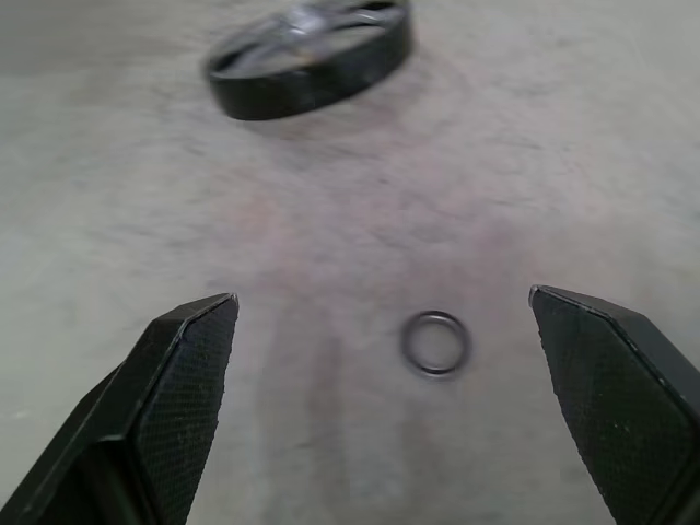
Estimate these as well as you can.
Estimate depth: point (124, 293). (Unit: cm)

16.0 centimeters

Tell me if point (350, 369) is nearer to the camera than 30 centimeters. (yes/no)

Yes

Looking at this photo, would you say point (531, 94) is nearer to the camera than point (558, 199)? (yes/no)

No

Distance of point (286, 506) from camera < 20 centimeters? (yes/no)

Yes

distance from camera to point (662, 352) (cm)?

6.6 centimeters

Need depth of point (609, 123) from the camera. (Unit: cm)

18.3 centimeters

